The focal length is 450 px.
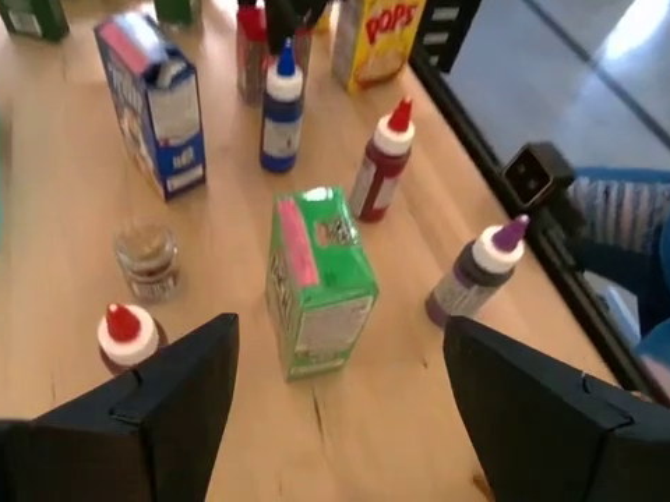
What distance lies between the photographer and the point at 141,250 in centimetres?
28.5

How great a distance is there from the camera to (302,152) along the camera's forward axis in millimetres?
435

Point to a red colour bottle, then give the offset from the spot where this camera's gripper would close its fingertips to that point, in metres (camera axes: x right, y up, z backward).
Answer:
(384,161), offset (0.035, 0.087, -0.231)

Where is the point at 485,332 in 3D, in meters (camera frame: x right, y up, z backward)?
(0.030, -0.017, -0.095)

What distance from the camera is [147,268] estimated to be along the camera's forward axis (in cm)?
28.8

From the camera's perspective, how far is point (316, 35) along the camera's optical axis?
1.791 feet

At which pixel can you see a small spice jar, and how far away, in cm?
[147,260], 28.6 cm

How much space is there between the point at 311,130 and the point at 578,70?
2.239 meters

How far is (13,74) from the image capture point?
425 mm

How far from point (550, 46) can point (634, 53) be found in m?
0.458

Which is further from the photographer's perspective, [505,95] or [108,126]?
[505,95]

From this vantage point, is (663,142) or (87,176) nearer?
(87,176)

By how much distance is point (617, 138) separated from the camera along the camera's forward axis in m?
1.976

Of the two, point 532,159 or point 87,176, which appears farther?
point 532,159

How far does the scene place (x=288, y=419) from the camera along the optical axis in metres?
0.299

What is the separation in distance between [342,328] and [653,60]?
2.831 metres

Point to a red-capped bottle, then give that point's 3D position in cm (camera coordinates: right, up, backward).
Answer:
(127, 335), at (-10.1, -4.1, -21.1)

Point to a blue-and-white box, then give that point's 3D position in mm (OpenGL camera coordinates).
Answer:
(155, 105), at (-119, 96, -290)

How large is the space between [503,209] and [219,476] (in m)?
0.337

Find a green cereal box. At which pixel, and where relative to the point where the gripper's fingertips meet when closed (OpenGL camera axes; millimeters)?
[320, 279], offset (-9, 6, -110)

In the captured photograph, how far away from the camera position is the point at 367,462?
0.294 metres

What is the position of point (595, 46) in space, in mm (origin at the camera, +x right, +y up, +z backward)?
(1296, 1025, -2366)

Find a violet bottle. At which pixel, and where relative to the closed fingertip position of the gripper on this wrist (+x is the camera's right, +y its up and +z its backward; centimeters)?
(476,272), offset (8.9, 0.6, -18.8)
